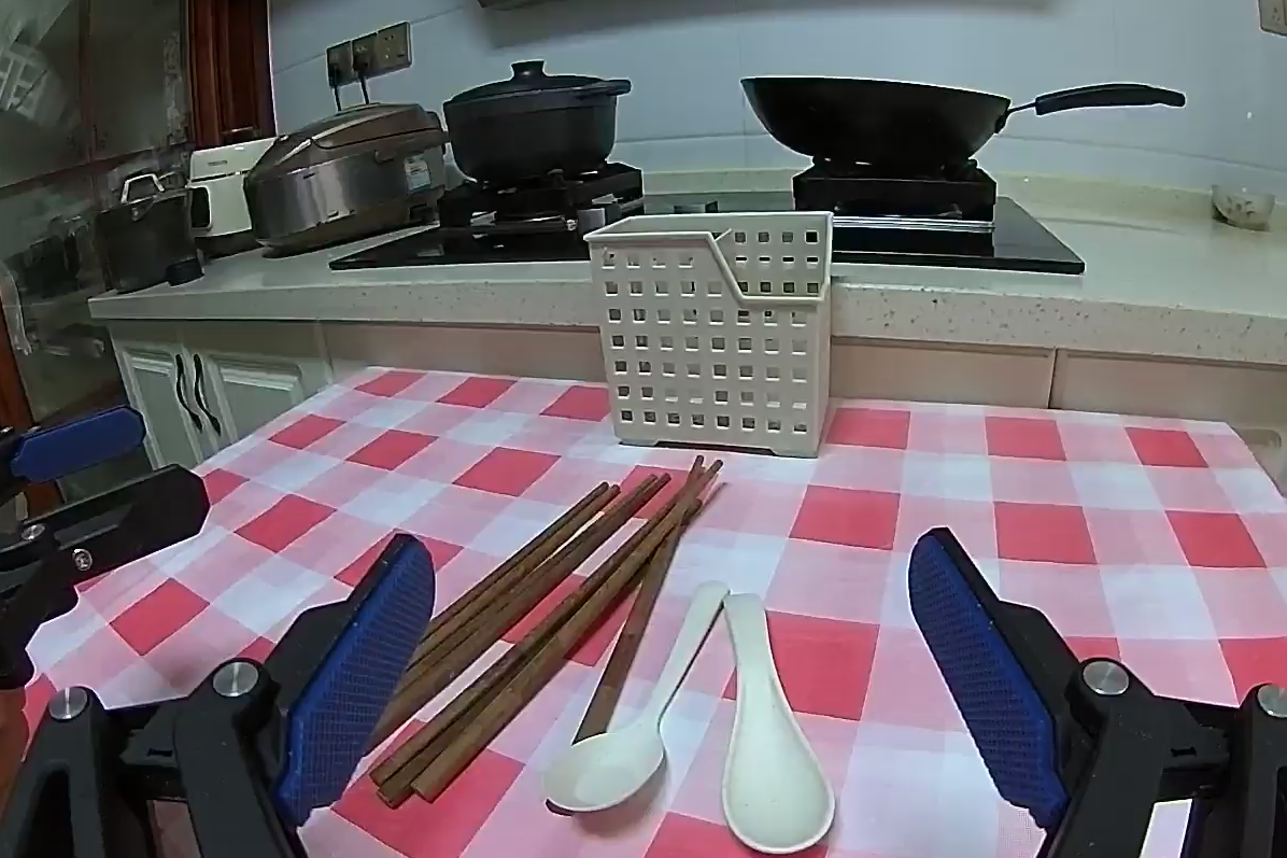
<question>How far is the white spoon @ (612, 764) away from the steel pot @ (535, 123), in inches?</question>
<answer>Around 27.8 inches.</answer>
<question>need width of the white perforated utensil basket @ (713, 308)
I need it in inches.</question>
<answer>Around 5.8 inches.</answer>
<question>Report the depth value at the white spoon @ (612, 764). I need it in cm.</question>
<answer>Around 20.7 centimeters.</answer>
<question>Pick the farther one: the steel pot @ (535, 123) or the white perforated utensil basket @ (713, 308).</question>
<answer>The steel pot.</answer>
